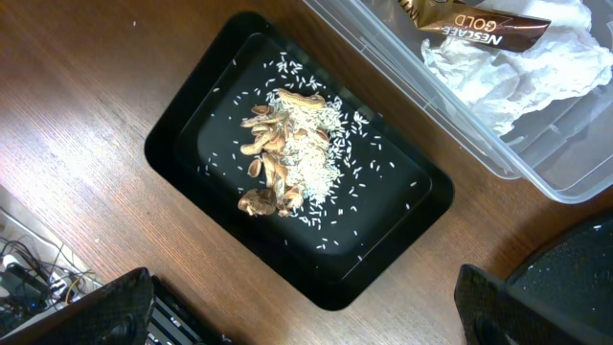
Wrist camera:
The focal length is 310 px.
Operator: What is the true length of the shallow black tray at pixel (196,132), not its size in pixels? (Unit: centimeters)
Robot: 27.5
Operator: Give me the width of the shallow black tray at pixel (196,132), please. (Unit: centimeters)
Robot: 19.3
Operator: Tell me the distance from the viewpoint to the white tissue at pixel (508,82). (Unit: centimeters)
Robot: 28.5
